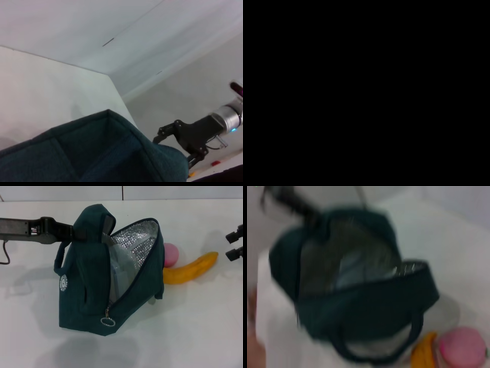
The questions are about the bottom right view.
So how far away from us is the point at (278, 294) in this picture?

In camera coordinates, the point at (278, 294) has a depth of 573 mm.

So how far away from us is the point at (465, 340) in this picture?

In camera coordinates, the point at (465, 340) has a depth of 323 mm.

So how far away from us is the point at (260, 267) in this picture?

In camera coordinates, the point at (260, 267) has a depth of 669 mm.

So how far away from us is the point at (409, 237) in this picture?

In camera coordinates, the point at (409, 237) has a depth of 576 mm.

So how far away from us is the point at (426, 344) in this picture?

In camera coordinates, the point at (426, 344) has a depth of 340 mm.

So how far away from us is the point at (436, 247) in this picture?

In camera coordinates, the point at (436, 247) has a depth of 527 mm.

